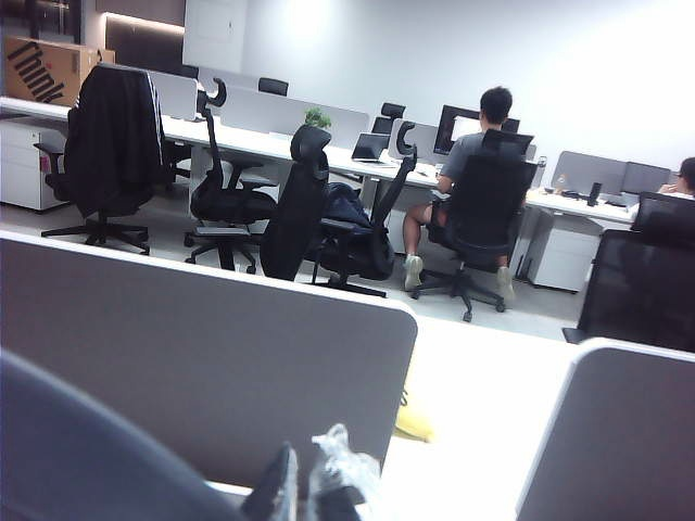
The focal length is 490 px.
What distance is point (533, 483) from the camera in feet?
2.229

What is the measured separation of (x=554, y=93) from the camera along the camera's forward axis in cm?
408.2

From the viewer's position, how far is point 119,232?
338.5cm

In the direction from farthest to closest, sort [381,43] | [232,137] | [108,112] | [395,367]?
[381,43], [232,137], [108,112], [395,367]

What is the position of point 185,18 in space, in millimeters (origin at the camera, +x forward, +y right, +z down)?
(4582, -1556, -2217)

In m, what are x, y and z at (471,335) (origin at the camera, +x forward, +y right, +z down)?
(1.350, 0.323, 0.210)

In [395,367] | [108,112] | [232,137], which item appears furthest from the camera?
[232,137]

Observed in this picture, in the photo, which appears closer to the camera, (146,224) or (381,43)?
(146,224)

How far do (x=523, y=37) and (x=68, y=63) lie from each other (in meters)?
3.552

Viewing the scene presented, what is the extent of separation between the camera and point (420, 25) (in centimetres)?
435.9

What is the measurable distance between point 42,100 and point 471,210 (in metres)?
3.264

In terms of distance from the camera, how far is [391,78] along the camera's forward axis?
14.762ft

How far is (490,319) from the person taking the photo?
11.413 ft

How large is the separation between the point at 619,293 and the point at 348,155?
8.545 ft

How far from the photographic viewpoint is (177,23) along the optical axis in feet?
15.175

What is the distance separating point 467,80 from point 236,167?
84.63 inches

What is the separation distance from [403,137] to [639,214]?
1290mm

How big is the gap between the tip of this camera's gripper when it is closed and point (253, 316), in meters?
0.520

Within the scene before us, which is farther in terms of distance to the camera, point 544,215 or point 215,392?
point 544,215

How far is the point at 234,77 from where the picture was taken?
4723 mm

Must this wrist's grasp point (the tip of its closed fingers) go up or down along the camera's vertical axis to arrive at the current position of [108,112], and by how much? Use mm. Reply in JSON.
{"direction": "up", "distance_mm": 804}

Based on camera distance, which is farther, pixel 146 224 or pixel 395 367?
pixel 146 224

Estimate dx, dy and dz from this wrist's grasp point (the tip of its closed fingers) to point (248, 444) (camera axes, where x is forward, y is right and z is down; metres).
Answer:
(0.580, -0.135, 0.216)

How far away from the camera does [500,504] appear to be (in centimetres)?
79.5

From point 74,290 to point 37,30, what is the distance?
5.062 m

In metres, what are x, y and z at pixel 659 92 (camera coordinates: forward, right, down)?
(3.815, 2.356, -1.281)

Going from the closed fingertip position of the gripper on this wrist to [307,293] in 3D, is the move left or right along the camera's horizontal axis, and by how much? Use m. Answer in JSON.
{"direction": "left", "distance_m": 0.046}
